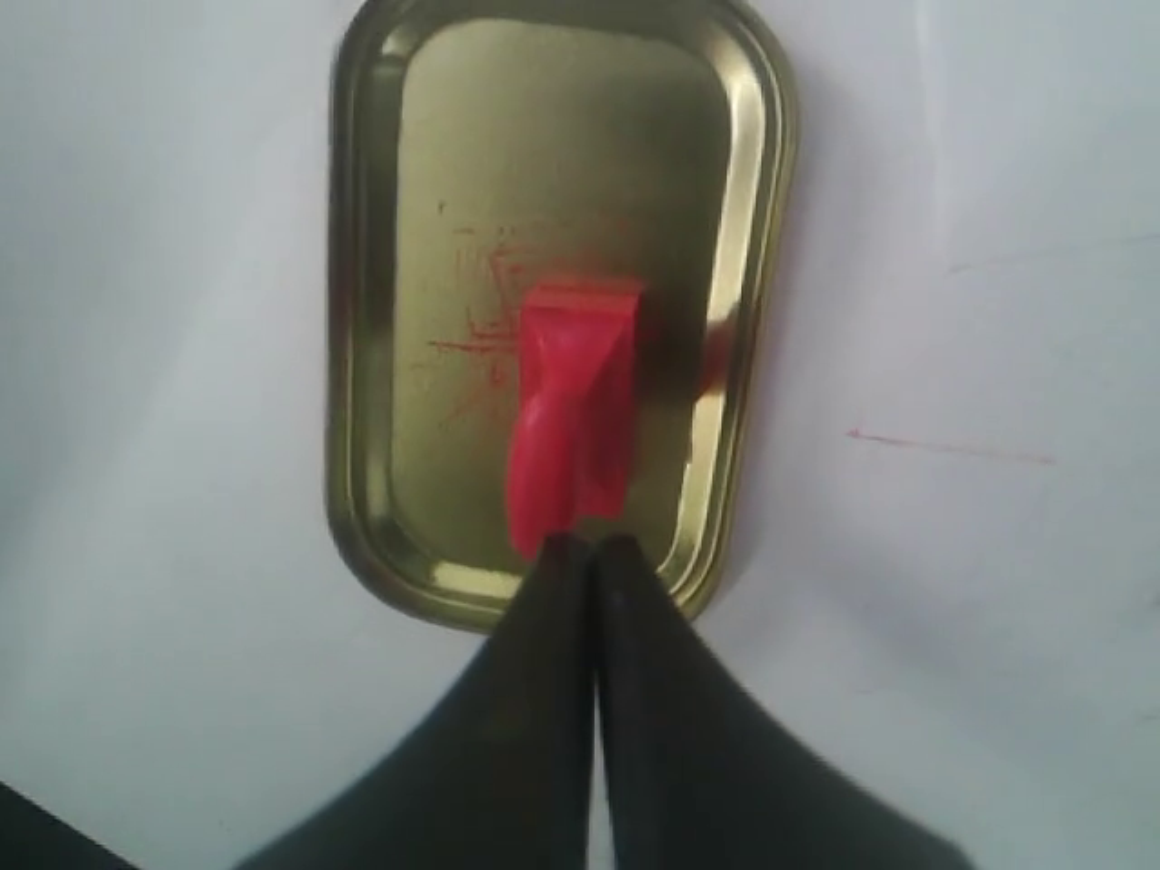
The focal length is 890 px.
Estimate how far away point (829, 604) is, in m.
0.191
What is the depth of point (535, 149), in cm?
17.7
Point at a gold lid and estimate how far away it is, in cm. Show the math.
Position in the image: (390, 272)
Edges: (329, 311), (760, 318)
Apparent span = sqrt((760 - 329)**2 + (318 - 311)**2) = 431 px
Actual span ~ 9.1 cm
Depth = focal length * actual span / apparent span = 890 * 9.1 / 431 = 18.8 cm
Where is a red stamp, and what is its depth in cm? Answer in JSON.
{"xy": [577, 408], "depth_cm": 14.4}
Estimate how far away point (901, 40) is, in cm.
16.4
